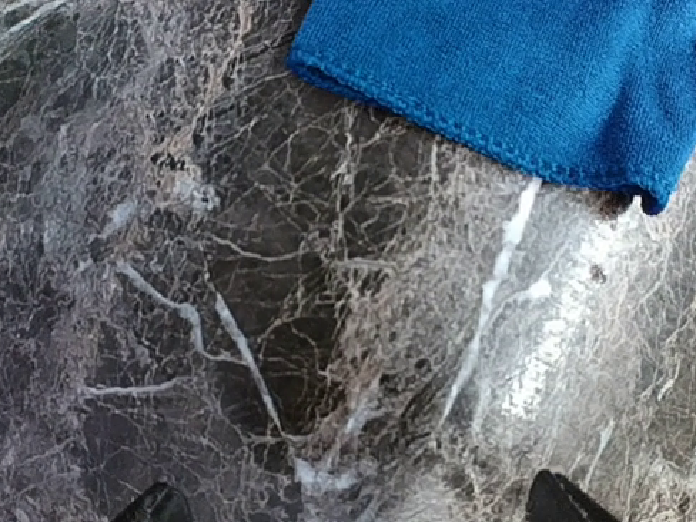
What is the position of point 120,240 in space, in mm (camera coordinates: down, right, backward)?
(-6, -70, -140)

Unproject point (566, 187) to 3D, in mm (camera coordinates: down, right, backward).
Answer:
(-22, 66, -137)

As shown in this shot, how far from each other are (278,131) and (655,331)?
0.135 metres

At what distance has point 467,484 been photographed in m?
0.139

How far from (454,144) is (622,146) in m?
0.052

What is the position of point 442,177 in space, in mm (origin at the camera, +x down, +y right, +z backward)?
(-24, 27, -138)

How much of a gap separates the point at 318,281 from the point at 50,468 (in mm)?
120

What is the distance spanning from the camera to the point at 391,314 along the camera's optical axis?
139 mm

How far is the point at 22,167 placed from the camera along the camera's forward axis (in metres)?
0.140

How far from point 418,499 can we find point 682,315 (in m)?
0.106

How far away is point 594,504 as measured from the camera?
75 mm

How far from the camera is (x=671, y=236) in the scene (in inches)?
5.36

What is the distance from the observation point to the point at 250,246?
0.456 ft

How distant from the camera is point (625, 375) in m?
0.138

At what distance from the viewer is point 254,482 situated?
0.141 m

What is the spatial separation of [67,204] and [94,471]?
9.0 cm

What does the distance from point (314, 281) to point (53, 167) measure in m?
0.095

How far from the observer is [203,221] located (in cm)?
13.9
